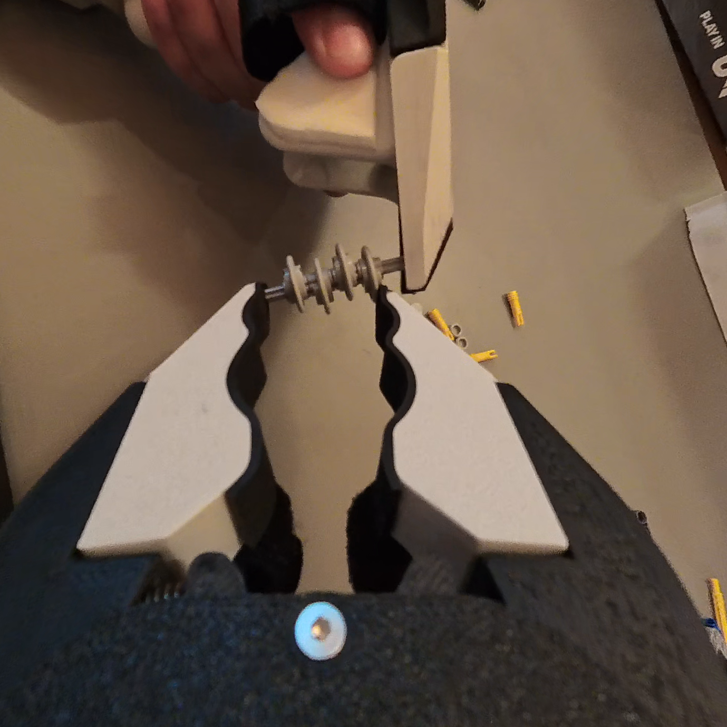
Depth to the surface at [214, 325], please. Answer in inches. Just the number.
4.3
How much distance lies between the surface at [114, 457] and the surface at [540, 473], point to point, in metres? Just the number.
0.075
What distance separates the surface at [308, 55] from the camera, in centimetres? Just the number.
12.2
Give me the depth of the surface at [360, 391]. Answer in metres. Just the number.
0.214
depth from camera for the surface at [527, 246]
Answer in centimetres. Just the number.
27.1
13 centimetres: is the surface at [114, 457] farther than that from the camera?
no
